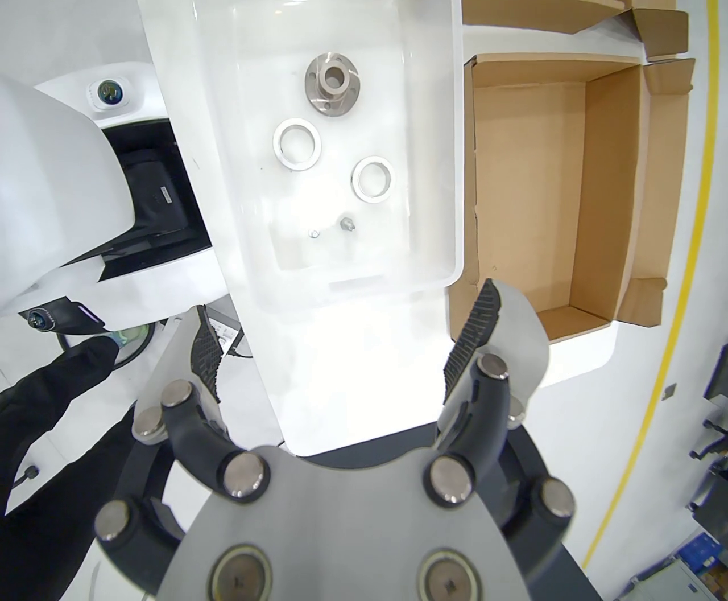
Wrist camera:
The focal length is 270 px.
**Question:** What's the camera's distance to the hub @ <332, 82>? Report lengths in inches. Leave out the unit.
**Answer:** 10.3

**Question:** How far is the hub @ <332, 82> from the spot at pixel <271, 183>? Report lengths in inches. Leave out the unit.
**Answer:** 4.6

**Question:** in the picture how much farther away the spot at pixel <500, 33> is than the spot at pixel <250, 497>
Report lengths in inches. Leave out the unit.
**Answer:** 8.9

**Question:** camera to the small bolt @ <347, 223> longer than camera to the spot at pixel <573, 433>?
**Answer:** no

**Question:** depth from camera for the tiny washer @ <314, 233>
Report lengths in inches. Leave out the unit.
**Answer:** 12.6

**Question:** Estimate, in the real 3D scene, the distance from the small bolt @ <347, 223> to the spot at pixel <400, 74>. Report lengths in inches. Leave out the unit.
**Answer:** 6.6

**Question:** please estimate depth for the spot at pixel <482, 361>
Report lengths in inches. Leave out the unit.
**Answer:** 3.2

